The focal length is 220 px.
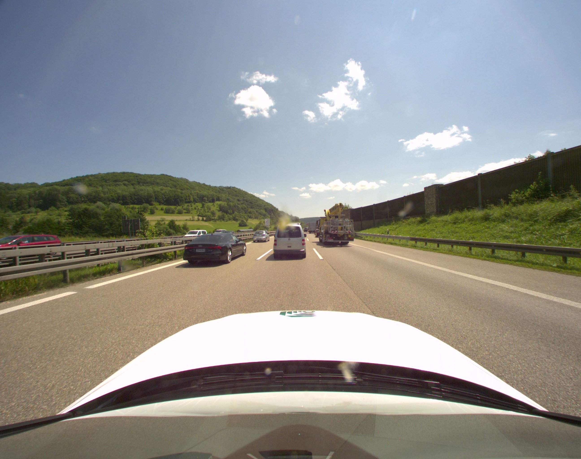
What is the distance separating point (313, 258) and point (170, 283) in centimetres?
677

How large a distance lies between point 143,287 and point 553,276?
11749mm

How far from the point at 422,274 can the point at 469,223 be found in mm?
13713

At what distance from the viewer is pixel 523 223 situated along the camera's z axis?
12.6 metres

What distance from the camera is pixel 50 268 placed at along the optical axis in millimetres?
6184

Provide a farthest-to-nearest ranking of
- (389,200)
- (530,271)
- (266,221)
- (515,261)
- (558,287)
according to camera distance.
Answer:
(266,221) > (389,200) > (515,261) > (530,271) > (558,287)

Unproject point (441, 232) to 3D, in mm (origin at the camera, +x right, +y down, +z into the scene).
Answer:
(12716, 368, 18853)

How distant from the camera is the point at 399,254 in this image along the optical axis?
12101mm

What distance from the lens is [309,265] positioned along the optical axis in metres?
9.19

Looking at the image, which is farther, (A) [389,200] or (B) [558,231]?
(A) [389,200]

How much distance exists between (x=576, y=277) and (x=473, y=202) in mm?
15472

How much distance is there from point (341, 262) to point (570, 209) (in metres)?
11.9

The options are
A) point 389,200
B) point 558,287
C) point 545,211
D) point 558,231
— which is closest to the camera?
point 558,287

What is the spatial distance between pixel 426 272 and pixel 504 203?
503 inches

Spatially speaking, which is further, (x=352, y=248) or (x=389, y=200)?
(x=389, y=200)

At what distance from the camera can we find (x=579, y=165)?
1205 cm

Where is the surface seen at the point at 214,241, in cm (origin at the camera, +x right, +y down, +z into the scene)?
(-334, 56, 910)

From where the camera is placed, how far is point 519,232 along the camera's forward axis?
12197mm

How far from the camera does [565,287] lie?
17.0ft

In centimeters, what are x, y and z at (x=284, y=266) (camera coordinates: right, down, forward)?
(-42, 158, 913)

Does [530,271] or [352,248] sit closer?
[530,271]

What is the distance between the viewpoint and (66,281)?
680 cm

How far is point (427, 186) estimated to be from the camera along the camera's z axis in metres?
25.0
